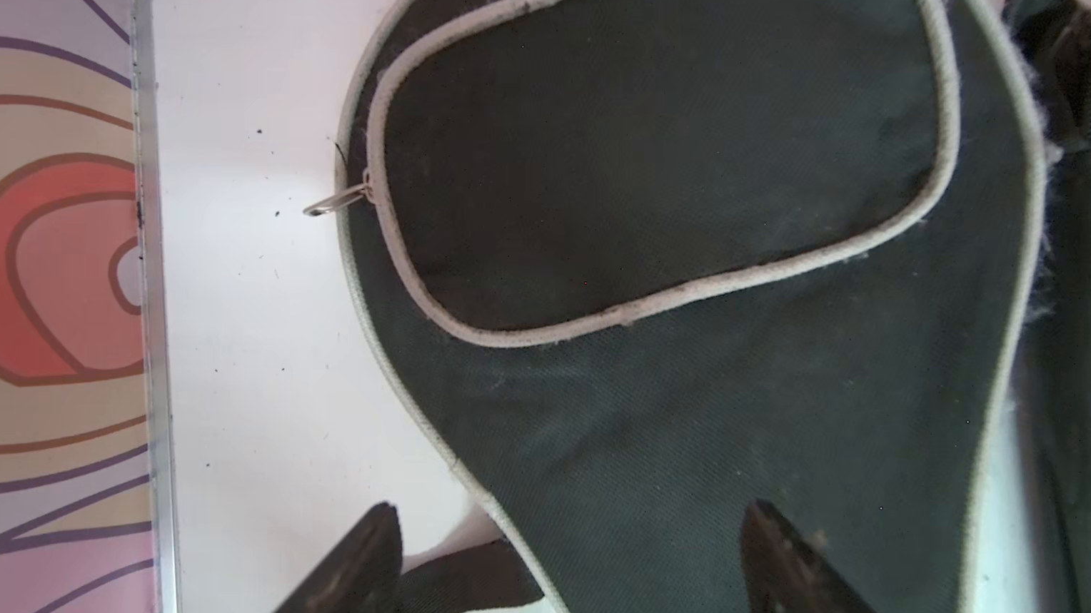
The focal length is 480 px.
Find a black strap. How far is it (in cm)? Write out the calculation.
Pixel: (475, 579)
Edges: (444, 556), (462, 612)
Apparent size = √((462 − 444)² + (612 − 556)²) = 59 px
Actual size ≈ 2.2 cm
Distance = focal length × actual size / apparent size = 480 × 2.2 / 59 = 17.9 cm
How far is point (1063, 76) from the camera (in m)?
0.137
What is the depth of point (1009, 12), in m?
0.142
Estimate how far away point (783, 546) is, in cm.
8.0
